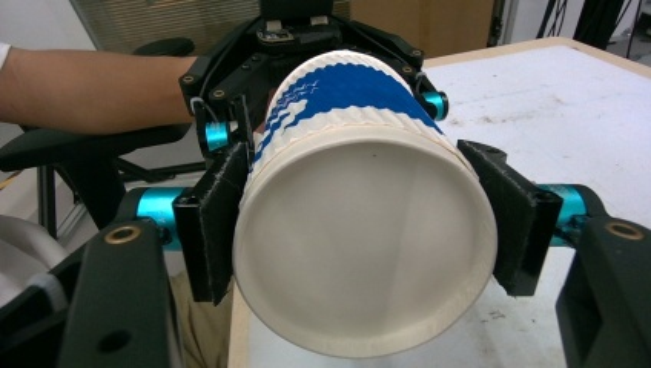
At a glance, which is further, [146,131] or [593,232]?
[146,131]

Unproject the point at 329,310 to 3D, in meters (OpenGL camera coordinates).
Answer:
(0.001, -0.032, -0.085)

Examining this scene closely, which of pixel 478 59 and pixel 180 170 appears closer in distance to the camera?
pixel 478 59

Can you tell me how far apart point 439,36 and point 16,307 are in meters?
2.053

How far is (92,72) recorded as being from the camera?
327mm

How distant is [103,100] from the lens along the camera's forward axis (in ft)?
1.093

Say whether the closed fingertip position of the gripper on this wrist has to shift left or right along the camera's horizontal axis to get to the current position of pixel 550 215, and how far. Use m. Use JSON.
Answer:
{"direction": "right", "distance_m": 0.040}

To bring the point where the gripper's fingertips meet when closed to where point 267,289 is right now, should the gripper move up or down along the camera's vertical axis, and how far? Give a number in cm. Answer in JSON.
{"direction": "down", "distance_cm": 1.8}

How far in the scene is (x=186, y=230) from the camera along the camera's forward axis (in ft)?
0.242

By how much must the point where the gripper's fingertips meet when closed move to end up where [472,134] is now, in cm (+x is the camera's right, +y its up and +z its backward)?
(15.7, 6.5, -26.2)

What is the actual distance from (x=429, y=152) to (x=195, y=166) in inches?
73.10

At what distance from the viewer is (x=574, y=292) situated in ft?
0.234

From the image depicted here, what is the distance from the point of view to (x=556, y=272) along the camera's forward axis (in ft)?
0.750

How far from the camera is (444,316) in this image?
0.085 m

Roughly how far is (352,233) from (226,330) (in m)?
0.317

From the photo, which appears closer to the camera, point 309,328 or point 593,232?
point 593,232

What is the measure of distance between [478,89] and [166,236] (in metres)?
0.475

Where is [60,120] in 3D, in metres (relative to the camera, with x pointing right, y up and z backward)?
(-0.276, 0.067, -0.345)

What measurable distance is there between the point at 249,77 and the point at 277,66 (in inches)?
0.90

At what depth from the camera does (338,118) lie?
0.240ft

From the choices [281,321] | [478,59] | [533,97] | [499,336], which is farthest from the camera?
[478,59]

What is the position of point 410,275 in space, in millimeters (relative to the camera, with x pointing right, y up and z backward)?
(21, -22, -81)

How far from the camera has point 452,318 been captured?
84 mm

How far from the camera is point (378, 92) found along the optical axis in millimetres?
88

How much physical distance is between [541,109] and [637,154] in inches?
4.31

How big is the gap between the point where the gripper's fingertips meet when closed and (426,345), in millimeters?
138

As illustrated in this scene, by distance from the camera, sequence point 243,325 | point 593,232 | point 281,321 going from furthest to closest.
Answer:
point 243,325 → point 281,321 → point 593,232
